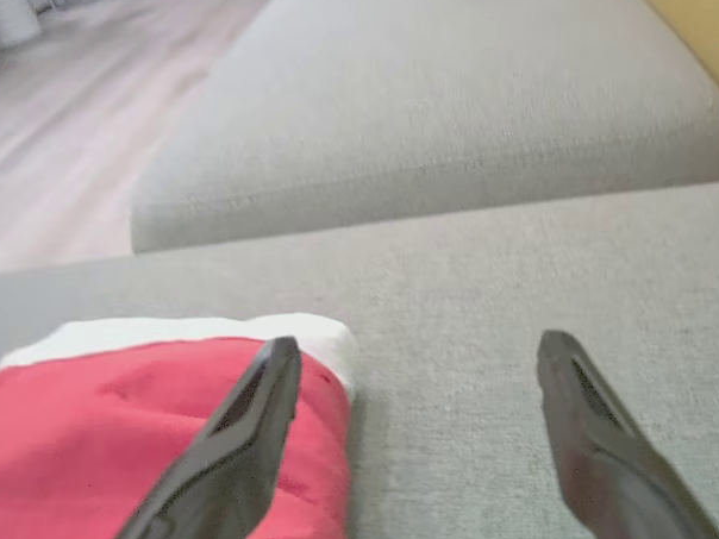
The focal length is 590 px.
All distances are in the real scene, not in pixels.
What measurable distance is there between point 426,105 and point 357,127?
6.4 centimetres

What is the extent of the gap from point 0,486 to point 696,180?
0.49 metres

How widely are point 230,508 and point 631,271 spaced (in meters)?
0.24

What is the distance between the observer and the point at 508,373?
0.23m

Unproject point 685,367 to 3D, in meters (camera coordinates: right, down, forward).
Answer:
(0.124, 0.037, 0.211)

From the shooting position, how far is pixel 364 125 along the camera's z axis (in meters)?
0.53

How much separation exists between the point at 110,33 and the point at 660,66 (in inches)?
111.93

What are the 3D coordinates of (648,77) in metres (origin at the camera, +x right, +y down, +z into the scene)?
(0.248, -0.165, 0.495)

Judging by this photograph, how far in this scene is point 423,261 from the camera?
307mm

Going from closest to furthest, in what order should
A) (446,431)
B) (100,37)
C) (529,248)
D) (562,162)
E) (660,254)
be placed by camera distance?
(446,431)
(660,254)
(529,248)
(562,162)
(100,37)

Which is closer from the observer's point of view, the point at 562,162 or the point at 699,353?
the point at 699,353

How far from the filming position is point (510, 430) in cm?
20.7

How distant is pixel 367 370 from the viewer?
24.7 cm

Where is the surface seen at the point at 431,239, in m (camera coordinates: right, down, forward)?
(0.040, -0.016, 0.325)

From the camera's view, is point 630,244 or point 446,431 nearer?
point 446,431

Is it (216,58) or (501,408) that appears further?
(216,58)

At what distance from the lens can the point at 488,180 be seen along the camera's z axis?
1.575ft

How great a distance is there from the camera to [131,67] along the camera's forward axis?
2.28m

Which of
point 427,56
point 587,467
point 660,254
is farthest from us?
point 427,56

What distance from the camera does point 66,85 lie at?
2.29 metres

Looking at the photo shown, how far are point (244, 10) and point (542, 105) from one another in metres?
2.41

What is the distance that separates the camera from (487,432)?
0.684 feet
